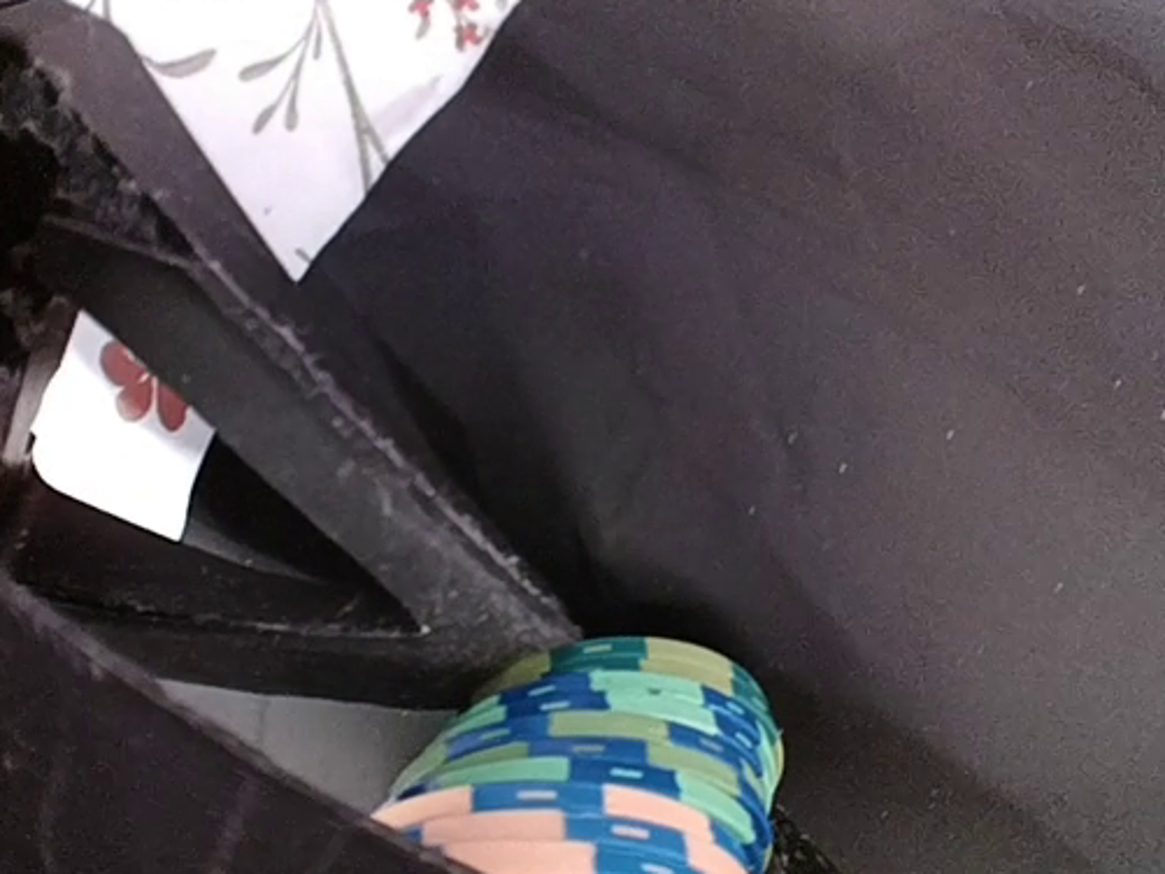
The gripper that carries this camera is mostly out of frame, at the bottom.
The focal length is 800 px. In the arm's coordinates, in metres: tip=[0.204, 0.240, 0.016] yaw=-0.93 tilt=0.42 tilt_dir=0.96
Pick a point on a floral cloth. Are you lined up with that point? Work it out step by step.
Floral cloth: at (308, 24)
Going straight down, the gripper lands at: (556, 832)
Gap right in the picture ≈ -0.032 m
Gap up in the picture ≈ 0.113 m
Picture right, in the arm's axes = (cos(yaw), sin(yaw)) = (cos(-0.93), sin(-0.93)) = (0.598, -0.802)
Picture up, in the arm's axes = (-sin(yaw), cos(yaw)) = (0.802, 0.598)
Move = gap right × picture right + gap up × picture up = -0.032 × (0.598, -0.802) + 0.113 × (0.802, 0.598) = (0.071, 0.093) m
Target = tip + move = (0.204, 0.240) + (0.071, 0.093) = (0.275, 0.333) m
Distance to move = √(0.071² + 0.093²) = 0.117 m
Lined up (within 0.02 m)? 0.117 ≥ 0.02, so no
